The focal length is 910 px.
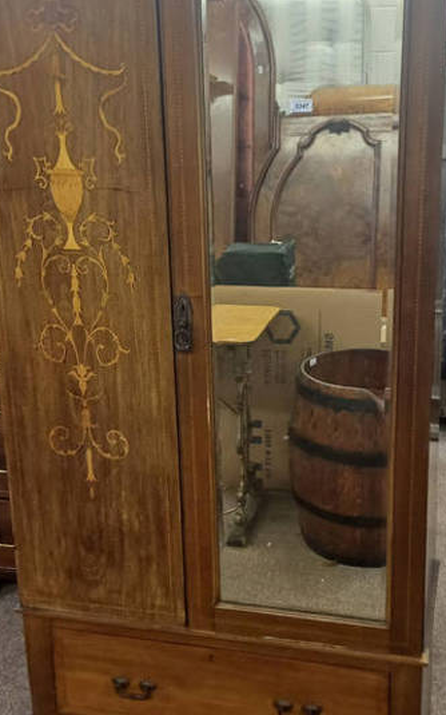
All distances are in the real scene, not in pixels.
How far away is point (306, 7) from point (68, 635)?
129 cm

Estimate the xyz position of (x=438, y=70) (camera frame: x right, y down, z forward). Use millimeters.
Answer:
(322, -429, 1364)

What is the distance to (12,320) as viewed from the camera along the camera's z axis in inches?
65.7

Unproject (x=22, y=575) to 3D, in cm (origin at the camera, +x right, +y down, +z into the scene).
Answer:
(-41, 44, 184)

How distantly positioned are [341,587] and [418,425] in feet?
1.20

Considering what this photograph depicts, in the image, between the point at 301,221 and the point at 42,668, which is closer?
the point at 301,221

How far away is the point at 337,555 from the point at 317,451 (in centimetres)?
20

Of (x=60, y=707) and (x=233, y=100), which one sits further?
(x=60, y=707)

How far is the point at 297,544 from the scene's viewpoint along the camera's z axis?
173cm

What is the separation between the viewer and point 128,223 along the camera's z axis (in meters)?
1.55

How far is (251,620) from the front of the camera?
1.75 m

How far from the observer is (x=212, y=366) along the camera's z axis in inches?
64.0

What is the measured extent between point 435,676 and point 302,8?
1.59 meters

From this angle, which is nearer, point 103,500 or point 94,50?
point 94,50

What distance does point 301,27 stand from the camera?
5.05 ft

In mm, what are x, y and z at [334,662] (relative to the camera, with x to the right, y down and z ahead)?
(209, 572, 1733)

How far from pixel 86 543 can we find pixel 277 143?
0.84 m

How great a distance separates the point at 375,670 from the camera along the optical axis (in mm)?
1717

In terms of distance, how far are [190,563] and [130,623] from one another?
19 centimetres

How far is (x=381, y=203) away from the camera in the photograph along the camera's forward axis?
1518 millimetres

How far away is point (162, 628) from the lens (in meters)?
1.80
